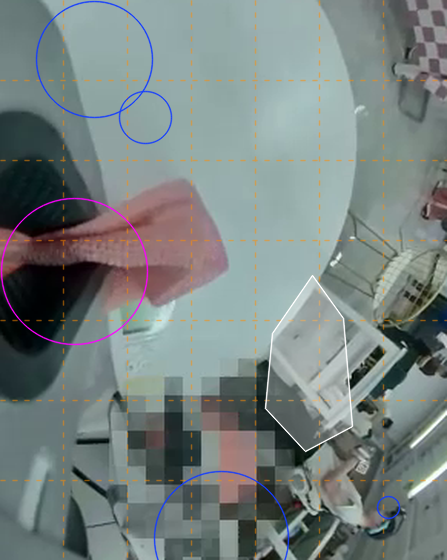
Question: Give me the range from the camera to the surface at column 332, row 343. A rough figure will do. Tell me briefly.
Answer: The depth is 109 inches.

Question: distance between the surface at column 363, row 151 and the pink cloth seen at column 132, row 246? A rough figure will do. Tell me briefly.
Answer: I'd say 62 inches.

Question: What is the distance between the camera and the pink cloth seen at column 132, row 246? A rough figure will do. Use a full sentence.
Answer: The camera is 4 inches from the pink cloth seen at column 132, row 246.

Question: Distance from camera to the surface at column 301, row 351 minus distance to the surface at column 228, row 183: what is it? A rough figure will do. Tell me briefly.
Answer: Around 86 inches deeper.

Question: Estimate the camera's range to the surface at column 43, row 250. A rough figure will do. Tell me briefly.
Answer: It's roughly 3 inches from the lens.

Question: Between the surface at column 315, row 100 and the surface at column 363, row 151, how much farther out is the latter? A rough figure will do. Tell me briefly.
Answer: 40 inches, approximately.

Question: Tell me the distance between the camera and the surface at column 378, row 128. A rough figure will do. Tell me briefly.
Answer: 43 inches from the camera.

